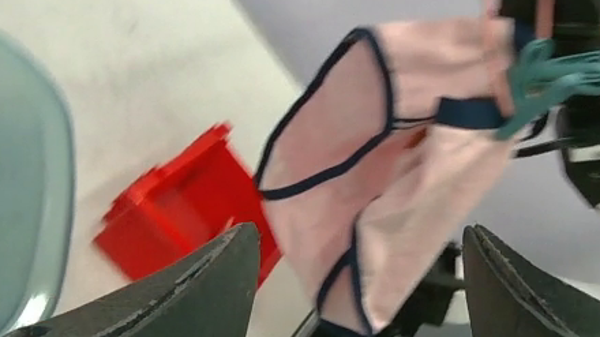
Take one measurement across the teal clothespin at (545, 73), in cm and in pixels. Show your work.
True span ≈ 3.5 cm
Endpoints: (531, 43), (559, 104)
Apparent span = √((559 − 531)² + (104 − 43)²) = 67 px
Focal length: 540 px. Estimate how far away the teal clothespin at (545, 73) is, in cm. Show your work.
Depth = focal length × true span ÷ apparent span = 540 × 3.5 ÷ 67 = 28.2 cm
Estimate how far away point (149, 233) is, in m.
0.39
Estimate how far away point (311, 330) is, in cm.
55.2
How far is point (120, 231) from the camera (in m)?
0.40
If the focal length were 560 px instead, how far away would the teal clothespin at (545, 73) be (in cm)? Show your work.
Depth = focal length × true span ÷ apparent span = 560 × 3.5 ÷ 67 = 29.3 cm
